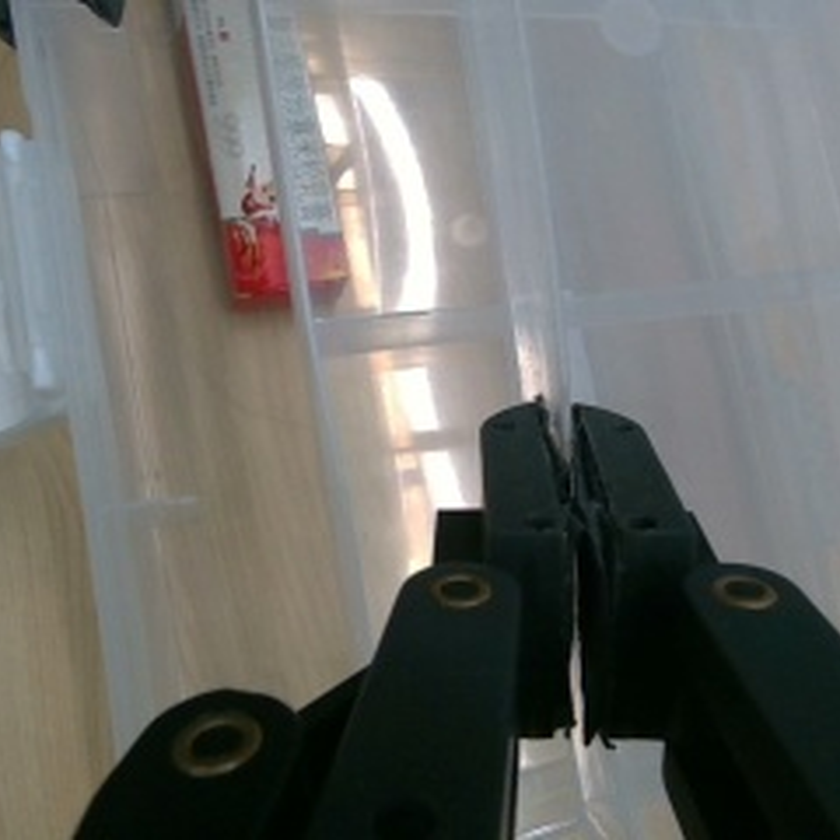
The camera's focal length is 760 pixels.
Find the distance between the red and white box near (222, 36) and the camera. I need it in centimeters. Around 26.9 centimetres.
